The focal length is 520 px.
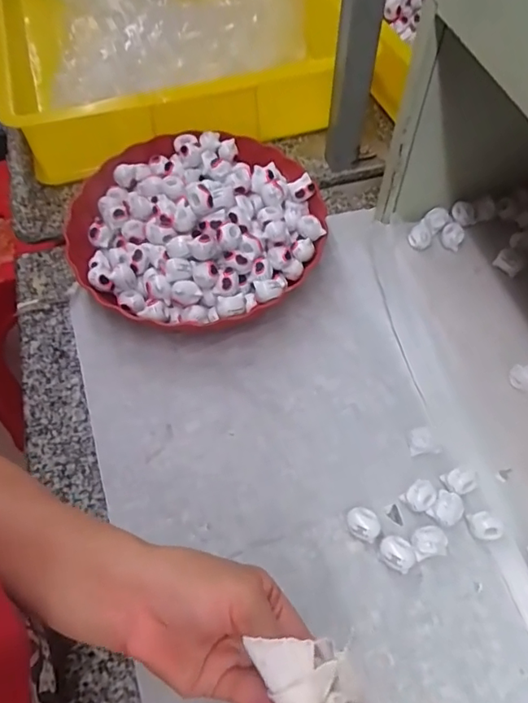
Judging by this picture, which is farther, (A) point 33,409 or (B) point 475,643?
(A) point 33,409

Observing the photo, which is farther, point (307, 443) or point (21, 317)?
point (21, 317)

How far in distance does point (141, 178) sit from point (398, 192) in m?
0.263

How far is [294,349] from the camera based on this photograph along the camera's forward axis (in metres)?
0.486

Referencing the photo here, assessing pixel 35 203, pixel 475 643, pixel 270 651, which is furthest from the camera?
pixel 35 203

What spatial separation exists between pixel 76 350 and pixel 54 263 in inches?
4.68

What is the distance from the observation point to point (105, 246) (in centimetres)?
50.8

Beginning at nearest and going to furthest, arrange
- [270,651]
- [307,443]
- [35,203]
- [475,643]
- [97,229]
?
[270,651] → [475,643] → [307,443] → [97,229] → [35,203]

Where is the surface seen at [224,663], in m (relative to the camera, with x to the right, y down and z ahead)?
(-0.020, 0.162, 0.273)

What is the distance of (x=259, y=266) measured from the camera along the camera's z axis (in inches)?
18.48

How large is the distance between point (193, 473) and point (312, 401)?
0.392ft

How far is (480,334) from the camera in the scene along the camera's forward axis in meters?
0.476

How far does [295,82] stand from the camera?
0.559 m

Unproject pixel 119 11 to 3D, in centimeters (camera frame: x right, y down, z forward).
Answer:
(-20.1, -47.1, 71.9)

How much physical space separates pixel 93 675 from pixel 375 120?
2.138ft

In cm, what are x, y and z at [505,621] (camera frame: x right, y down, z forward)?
(17.1, 19.0, 37.1)

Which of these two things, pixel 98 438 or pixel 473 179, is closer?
pixel 98 438

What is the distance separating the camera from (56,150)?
1.850 feet

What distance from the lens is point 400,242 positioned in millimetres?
527

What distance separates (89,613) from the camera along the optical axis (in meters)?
0.267

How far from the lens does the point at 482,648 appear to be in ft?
1.190

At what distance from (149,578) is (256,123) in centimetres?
51.3

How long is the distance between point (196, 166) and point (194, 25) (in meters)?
0.184
